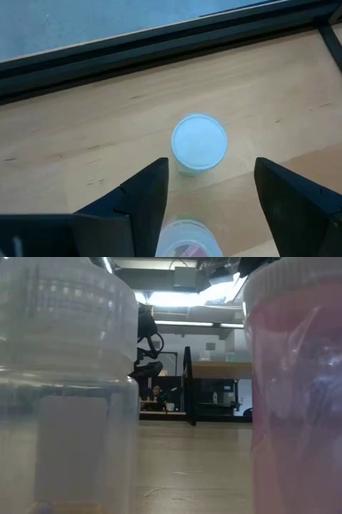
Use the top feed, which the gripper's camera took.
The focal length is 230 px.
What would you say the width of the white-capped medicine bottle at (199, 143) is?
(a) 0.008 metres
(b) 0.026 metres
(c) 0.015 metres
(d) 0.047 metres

(b)

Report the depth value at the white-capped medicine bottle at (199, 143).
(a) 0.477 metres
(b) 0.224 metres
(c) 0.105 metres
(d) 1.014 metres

(c)

